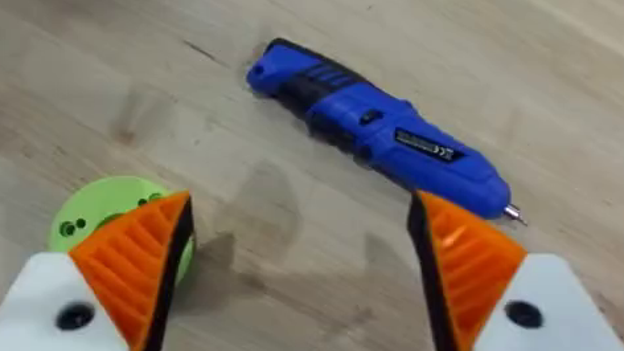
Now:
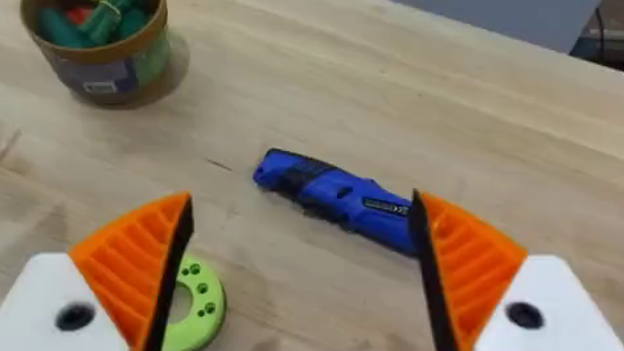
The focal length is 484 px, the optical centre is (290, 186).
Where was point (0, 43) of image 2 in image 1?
out of view
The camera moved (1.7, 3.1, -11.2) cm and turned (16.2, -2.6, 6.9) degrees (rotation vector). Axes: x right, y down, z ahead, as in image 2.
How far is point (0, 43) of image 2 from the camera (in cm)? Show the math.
Match in image 1: out of view, so can't triangulate
Depth by eye ≈ 52.4 cm
